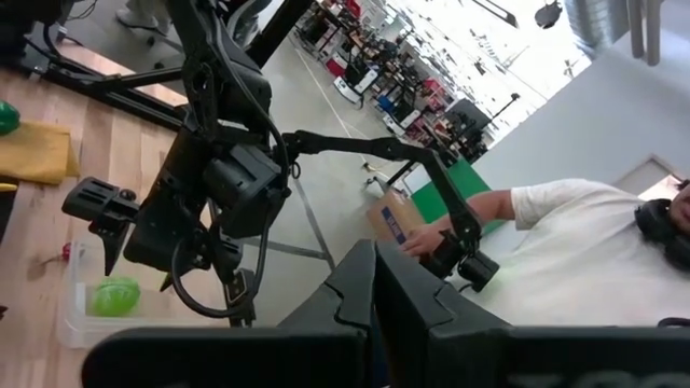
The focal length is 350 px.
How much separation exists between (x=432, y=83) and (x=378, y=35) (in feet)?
3.788

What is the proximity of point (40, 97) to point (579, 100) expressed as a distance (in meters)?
3.582

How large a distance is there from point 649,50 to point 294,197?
9.663ft

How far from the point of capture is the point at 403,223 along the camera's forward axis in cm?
321.4

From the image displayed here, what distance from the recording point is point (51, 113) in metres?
0.583

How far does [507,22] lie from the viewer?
3695 mm

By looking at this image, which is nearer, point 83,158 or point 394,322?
point 394,322

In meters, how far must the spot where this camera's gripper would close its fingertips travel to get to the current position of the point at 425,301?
0.043

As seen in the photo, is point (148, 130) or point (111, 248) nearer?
point (111, 248)

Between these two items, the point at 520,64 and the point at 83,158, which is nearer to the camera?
the point at 83,158

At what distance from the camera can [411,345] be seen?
0.067 m

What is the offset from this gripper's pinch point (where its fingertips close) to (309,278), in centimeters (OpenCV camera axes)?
(-24.8, 50.2, 211.8)

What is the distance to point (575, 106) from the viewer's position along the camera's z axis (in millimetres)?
3033

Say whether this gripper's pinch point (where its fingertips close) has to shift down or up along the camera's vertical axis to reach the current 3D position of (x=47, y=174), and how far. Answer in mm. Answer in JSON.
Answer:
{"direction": "up", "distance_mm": 51}

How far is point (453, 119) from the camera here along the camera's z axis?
3.709 m

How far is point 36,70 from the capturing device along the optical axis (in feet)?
1.957

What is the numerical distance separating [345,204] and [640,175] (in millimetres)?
2420

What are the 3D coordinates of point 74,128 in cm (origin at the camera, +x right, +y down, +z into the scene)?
(-46.9, -11.7, 59.5)

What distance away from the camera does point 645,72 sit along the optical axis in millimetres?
2770

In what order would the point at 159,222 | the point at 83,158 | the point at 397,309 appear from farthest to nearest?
the point at 83,158 → the point at 159,222 → the point at 397,309

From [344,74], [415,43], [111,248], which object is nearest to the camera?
[111,248]

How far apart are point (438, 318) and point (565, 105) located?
367.8cm

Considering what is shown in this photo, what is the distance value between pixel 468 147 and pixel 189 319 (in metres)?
3.542

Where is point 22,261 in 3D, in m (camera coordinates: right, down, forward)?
(-0.384, 0.076, 0.408)

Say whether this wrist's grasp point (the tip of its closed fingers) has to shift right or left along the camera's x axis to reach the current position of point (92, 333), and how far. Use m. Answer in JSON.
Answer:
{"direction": "left", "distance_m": 0.293}

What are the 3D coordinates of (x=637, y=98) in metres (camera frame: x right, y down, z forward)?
(2.333, -0.789, 2.773)

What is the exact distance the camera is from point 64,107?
61.1 centimetres
